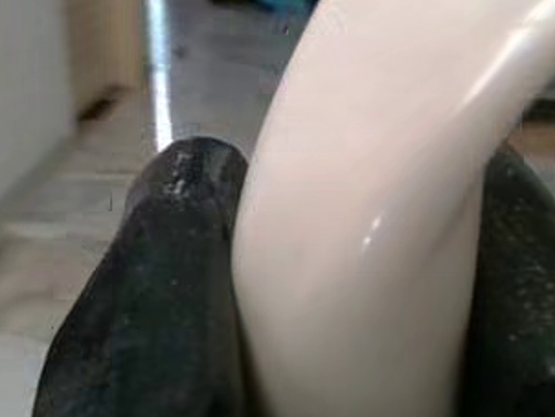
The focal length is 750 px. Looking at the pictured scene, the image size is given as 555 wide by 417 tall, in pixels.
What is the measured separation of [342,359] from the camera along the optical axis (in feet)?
0.189

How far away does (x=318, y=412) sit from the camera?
60mm

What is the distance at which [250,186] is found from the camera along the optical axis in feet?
0.209

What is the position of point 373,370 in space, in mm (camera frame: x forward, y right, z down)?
(58, 7, 12)

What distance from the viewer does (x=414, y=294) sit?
0.056 m

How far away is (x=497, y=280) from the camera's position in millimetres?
62

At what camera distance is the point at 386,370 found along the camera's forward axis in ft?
0.190

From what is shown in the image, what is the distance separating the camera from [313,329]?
0.057 metres

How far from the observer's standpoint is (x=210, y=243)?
0.064 metres

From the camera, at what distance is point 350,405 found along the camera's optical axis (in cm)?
5.9
